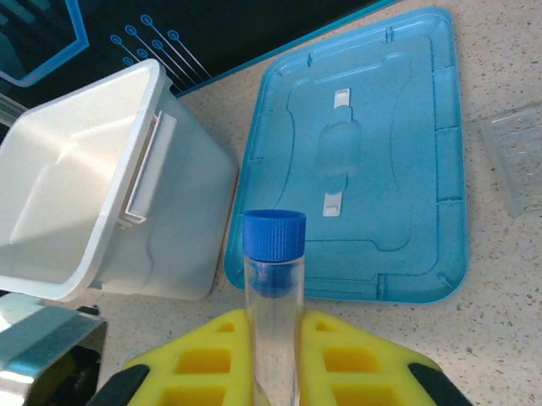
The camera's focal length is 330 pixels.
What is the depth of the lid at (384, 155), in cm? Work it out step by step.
Actual span ≈ 24.9 cm
Opposite edges: (245, 155), (462, 155)
Apparent span = 462 - 245 = 217 px
Distance from the camera = focal length · actual span / apparent span = 330 · 24.9 / 217 = 37.9 cm
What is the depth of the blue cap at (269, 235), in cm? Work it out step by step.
Actual span ≈ 1.5 cm
Opposite edges: (243, 235), (304, 235)
Apparent span = 304 - 243 = 61 px
Distance from the camera = focal length · actual span / apparent span = 330 · 1.5 / 61 = 8.1 cm
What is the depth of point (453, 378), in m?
0.245
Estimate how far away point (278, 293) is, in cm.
8.0
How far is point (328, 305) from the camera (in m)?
0.316
